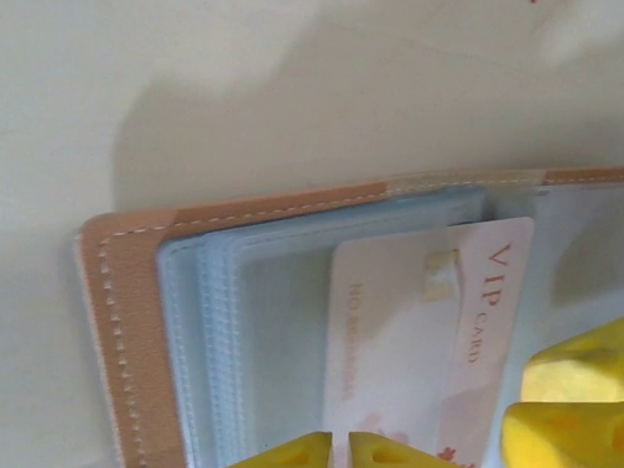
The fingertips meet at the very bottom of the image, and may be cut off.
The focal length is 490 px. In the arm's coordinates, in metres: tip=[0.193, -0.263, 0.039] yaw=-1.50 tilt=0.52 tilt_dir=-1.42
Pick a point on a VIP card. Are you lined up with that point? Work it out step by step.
VIP card: pixel (419, 338)
Where the gripper would land: (311, 419)
Gap right in the picture ≈ 0.028 m
Gap up in the picture ≈ 0.012 m
Picture right, in the arm's axes = (cos(yaw), sin(yaw)) = (cos(-1.50), sin(-1.50)) = (0.071, -0.997)
Picture up, in the arm's axes = (-sin(yaw), cos(yaw)) = (0.997, 0.071)
Move = gap right · picture right + gap up · picture up = 0.028 · (0.071, -0.997) + 0.012 · (0.997, 0.071) = (0.014, -0.027) m
New position = tip + move = (0.193, -0.263) + (0.014, -0.027) = (0.207, -0.290) m
Distance to move = √(0.014² + (-0.027)²) = 0.030 m
Lined up (within 0.02 m)? 0.030 ≥ 0.02, so no
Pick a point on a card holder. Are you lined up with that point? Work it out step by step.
Card holder: pixel (121, 351)
Where the gripper would land: (311, 419)
Gap right in the picture ≈ -0.032 m
Gap up in the picture ≈ 0.023 m
Picture right, in the arm's axes = (cos(yaw), sin(yaw)) = (cos(-1.50), sin(-1.50)) = (0.071, -0.997)
Picture up, in the arm's axes = (-sin(yaw), cos(yaw)) = (0.997, 0.071)
Move = gap right · picture right + gap up · picture up = -0.032 · (0.071, -0.997) + 0.023 · (0.997, 0.071) = (0.021, 0.034) m
New position = tip + move = (0.193, -0.263) + (0.021, 0.034) = (0.214, -0.229) m
Distance to move = √(0.021² + 0.034²) = 0.040 m
Lined up (within 0.02 m)? 0.040 ≥ 0.02, so no
